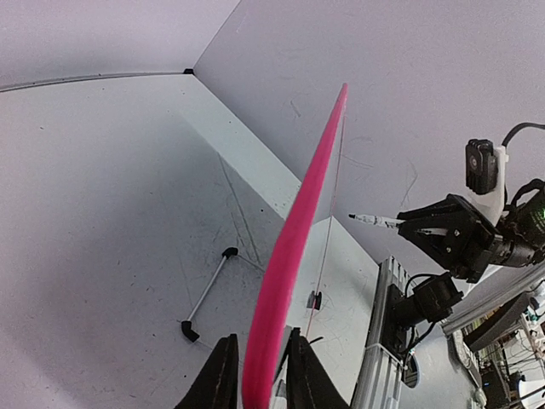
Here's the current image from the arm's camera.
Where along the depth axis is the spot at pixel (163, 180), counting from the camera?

Its depth is about 41.8 centimeters.

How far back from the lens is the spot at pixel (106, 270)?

Somewhere near 27.7 centimeters.

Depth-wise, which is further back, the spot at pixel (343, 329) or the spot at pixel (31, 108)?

It would be the spot at pixel (343, 329).

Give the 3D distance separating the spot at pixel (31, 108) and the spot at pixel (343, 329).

Straight line: 61.9 centimeters.

